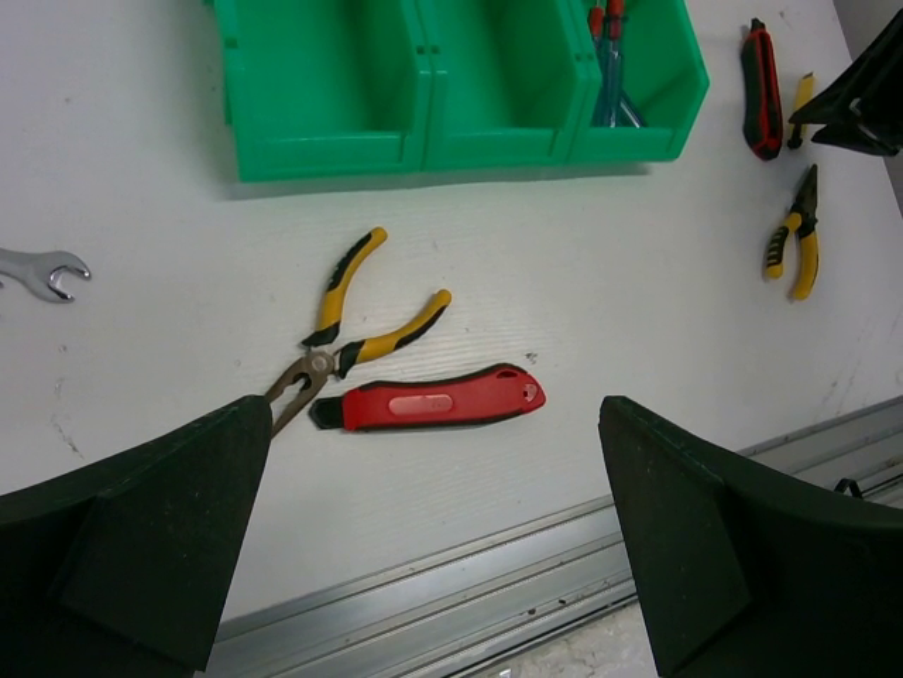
Would the claim 'the silver wrench @ [38, 271] sits to the left of the red utility knife @ [494, 394] from the camera's view' be accurate?
A) no
B) yes

B

Looking from the camera, where would a wedge on the red utility knife @ [494, 394] stop it from drifting sideways into the silver wrench @ [38, 271], right or left?
A) right
B) left

B

